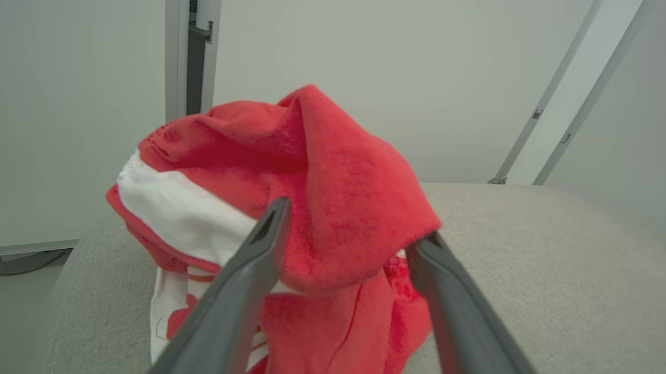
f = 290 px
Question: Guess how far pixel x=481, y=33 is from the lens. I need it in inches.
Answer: It's about 26.8 inches away.

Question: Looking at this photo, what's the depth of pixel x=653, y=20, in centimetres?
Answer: Looks like 67.5 centimetres.

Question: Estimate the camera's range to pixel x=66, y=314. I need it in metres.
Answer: It's roughly 0.203 metres from the lens.

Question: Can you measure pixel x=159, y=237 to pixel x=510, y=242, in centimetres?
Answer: Just about 36.6 centimetres.

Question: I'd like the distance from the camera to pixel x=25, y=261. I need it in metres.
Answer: Estimated at 0.526 metres.

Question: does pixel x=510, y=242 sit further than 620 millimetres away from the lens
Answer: No.

